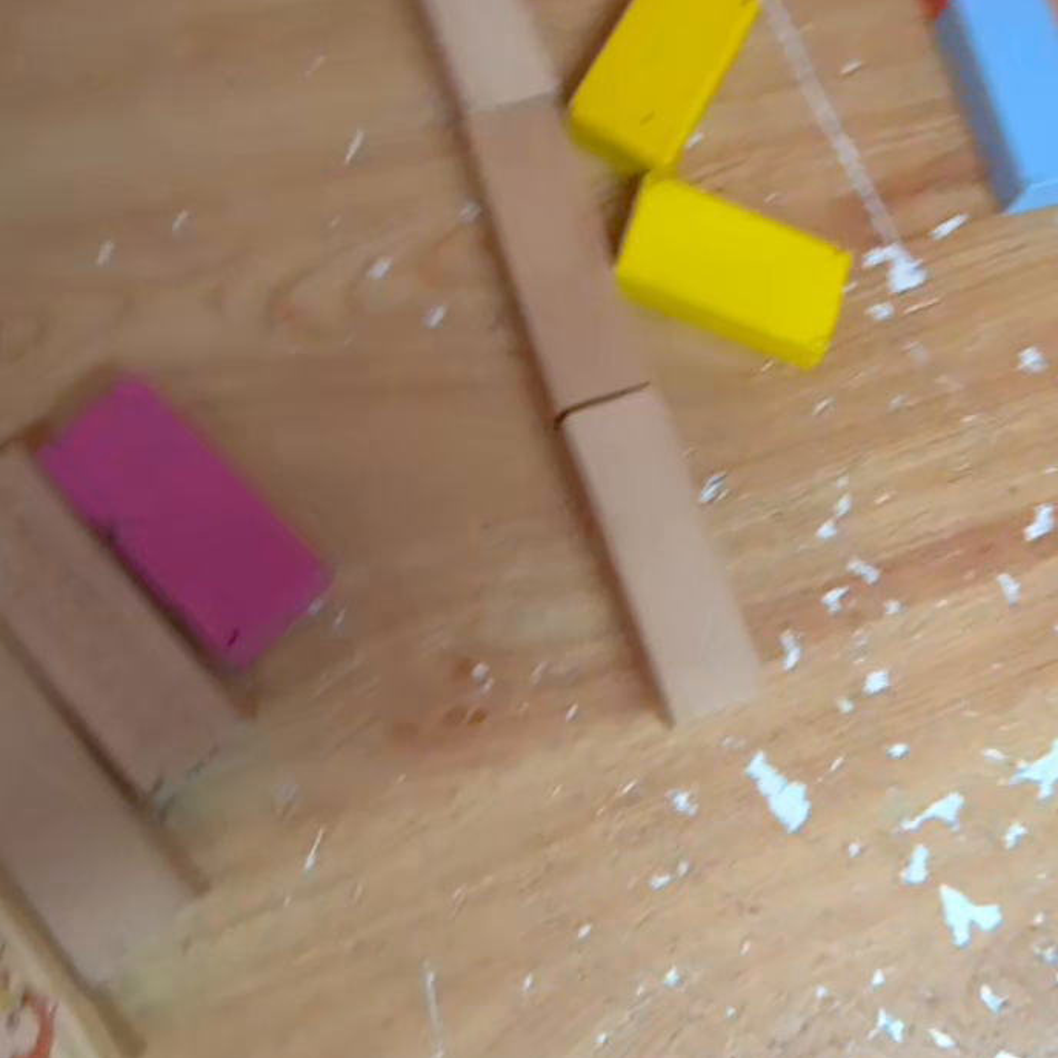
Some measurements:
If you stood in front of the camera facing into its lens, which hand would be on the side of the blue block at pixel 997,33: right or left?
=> left
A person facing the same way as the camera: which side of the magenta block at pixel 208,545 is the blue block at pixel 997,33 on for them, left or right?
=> right
